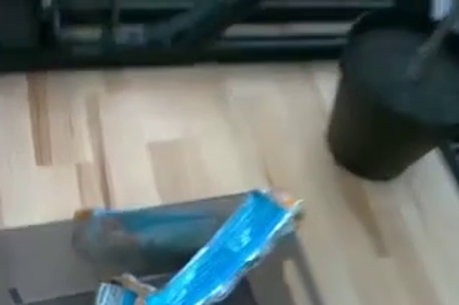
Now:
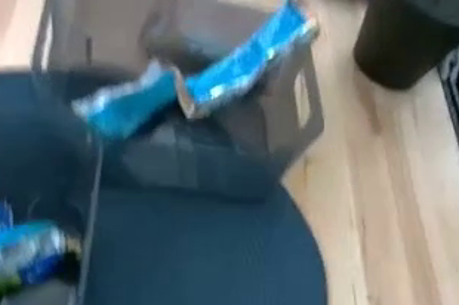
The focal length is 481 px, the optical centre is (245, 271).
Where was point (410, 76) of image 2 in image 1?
[402, 165]
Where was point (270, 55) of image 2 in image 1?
[248, 257]
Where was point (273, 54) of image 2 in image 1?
[251, 256]
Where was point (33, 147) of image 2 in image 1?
out of view
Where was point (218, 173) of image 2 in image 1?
out of view
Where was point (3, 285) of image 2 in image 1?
out of view
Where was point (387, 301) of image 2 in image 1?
out of view
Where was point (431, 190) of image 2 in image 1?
out of view
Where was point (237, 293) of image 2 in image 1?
out of view
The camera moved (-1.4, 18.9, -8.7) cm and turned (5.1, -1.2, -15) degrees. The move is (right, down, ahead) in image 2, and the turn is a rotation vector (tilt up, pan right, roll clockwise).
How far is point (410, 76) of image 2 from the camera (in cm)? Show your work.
Same point in image 1: (402, 165)
Lens distortion: small
With the camera's turn undone = (402, 165) rotated by (-5.1, 1.2, 15) degrees = (428, 253)
Disparity in y = 253 − 76 = 177 px
Pixels from centre = 253 − 271 = -18 px
Depth = (focal length × move down − pixels from centre × move ahead) / disparity = (481 × 18.9 − (-18) × (-8.7)) / 177 = (9090.9 − 156.6) / 177 = 8934.3 / 177 = 50.5 cm
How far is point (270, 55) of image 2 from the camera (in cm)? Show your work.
Same point in image 1: (248, 257)
Lens distortion: small
With the camera's turn undone = (248, 257) rotated by (-5.1, 1.2, 15) degrees = (256, 302)
Disparity in y = 302 − 55 = 247 px
Pixels from centre = 302 − 271 = 31 px
Depth = (focal length × move down − pixels from centre × move ahead) / disparity = (481 × 18.9 − 31 × (-8.7)) / 247 = (9090.9 − (-269.7)) / 247 = 9360.6 / 247 = 37.9 cm
